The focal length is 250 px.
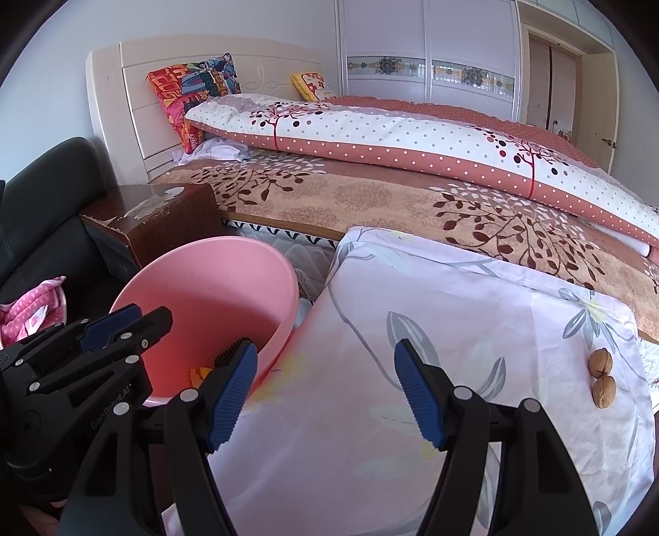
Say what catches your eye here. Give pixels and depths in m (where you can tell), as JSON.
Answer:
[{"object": "floral sheet", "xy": [453, 330], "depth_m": 0.222}, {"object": "dotted quilt", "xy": [412, 136], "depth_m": 0.450}, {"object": "black foam net", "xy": [229, 355]}, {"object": "pink bucket", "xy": [206, 243], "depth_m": 0.297}]

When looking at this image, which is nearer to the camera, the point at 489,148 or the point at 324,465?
the point at 324,465

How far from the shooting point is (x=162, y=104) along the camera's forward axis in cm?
58.3

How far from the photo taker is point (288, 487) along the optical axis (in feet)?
0.416

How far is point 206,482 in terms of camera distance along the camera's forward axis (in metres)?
0.041

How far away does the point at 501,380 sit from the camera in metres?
0.175

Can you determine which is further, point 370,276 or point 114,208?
point 114,208

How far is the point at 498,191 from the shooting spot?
1.403 feet

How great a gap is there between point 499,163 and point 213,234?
0.577 meters

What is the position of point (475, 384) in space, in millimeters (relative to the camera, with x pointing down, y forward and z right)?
(89, 178, 128)

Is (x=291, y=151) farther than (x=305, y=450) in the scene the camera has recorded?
Yes

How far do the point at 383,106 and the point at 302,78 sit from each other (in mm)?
548

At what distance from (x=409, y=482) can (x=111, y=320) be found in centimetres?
22.8

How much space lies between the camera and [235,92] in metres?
0.784

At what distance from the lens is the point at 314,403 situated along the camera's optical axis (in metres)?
0.177

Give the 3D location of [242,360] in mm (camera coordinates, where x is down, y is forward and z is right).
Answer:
(33, 98, -35)

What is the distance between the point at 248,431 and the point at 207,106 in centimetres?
84.5

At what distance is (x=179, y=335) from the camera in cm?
31.2
